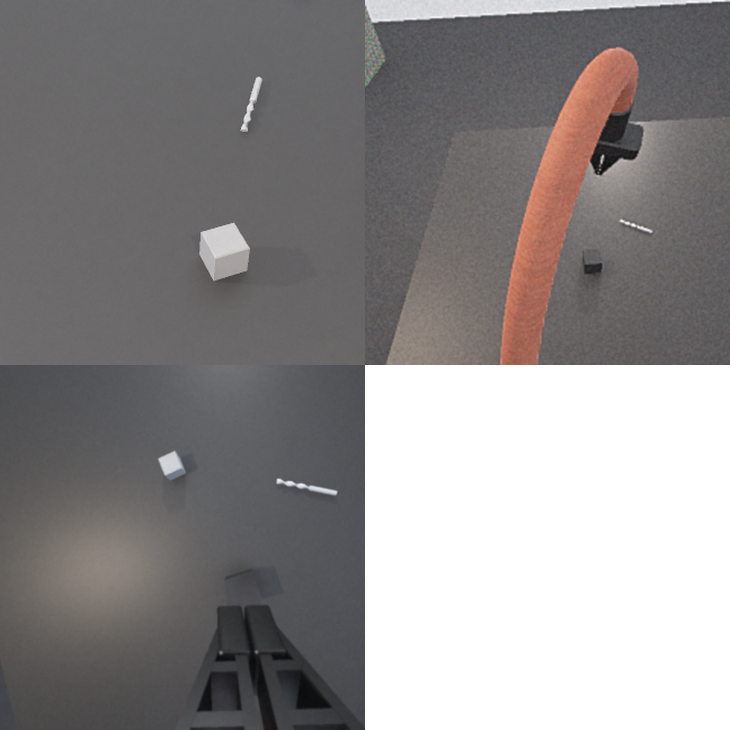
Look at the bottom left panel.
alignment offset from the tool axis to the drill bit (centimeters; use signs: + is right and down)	(+14, -1)
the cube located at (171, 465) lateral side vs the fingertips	left
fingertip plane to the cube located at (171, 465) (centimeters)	31
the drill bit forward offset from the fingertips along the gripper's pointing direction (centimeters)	29
